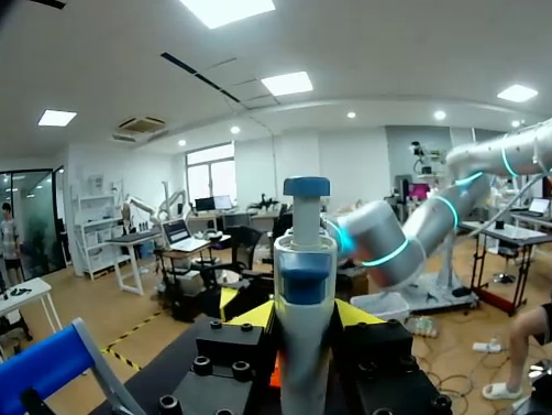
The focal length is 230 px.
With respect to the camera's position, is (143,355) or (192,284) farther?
(192,284)

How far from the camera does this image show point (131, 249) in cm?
262.3

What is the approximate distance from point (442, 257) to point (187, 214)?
3.96 m

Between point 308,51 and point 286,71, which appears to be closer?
point 308,51

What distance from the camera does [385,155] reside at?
4796mm

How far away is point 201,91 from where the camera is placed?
110.93 inches

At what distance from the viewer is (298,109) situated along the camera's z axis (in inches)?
146.67

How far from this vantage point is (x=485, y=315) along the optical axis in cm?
127.1

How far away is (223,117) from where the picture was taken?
3.90m

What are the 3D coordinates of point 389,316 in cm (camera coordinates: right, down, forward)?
(77.8, 76.5, 136.3)

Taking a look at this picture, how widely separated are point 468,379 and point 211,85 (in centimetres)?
384.0

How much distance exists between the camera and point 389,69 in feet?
7.62

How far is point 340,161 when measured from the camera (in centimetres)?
505.6

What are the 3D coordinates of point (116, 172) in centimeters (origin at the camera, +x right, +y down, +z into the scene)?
(-348.8, -77.5, 415.4)

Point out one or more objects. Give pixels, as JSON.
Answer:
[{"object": "pipette", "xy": [305, 304]}]

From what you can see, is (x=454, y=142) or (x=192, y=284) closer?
(x=192, y=284)

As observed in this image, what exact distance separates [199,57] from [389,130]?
4.38m

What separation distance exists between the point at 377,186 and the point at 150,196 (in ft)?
17.77
